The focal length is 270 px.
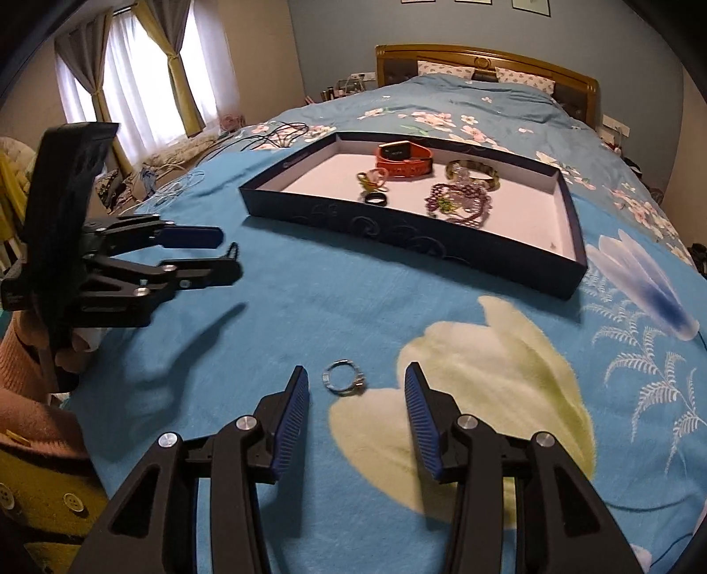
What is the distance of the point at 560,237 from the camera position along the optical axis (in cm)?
18.3

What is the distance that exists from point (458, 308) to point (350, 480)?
10.8cm

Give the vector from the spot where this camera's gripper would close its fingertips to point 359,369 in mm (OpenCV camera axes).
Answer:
(1, -4, 5)

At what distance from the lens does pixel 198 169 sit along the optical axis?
42.8 cm

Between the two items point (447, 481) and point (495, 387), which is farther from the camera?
point (495, 387)

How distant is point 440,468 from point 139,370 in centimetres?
19.6

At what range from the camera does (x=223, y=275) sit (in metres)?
0.16

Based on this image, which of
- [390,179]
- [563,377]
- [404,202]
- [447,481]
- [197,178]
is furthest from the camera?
[197,178]

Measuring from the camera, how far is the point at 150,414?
0.12 metres

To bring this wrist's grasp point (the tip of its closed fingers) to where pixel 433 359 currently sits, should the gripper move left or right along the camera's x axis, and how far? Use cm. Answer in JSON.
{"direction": "right", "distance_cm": 3.9}

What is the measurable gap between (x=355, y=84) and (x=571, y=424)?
9.137ft

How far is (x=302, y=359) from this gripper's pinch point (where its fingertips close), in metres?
0.03

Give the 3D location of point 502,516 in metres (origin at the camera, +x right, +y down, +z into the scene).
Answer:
(0.034, 0.048, 0.041)

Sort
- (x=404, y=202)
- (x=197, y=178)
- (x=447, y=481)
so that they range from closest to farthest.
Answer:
(x=447, y=481)
(x=404, y=202)
(x=197, y=178)

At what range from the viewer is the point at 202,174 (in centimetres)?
39.3

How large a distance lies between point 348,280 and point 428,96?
124.8 cm

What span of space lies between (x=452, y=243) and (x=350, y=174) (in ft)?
0.57

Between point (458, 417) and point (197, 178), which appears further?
point (197, 178)

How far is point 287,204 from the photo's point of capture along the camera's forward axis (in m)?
0.21

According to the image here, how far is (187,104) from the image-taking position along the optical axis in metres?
1.54

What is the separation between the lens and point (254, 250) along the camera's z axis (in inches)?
8.35

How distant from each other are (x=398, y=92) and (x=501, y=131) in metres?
0.87

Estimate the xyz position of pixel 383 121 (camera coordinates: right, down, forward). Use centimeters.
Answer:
(7.2, -47.3, 57.5)

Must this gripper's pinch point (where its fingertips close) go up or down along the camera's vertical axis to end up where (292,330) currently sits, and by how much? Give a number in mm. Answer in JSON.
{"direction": "up", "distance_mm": 23}

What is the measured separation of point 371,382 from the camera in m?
0.13

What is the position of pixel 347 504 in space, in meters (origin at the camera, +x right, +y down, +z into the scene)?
(-0.003, 0.083, 0.092)

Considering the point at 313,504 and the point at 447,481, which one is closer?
the point at 447,481
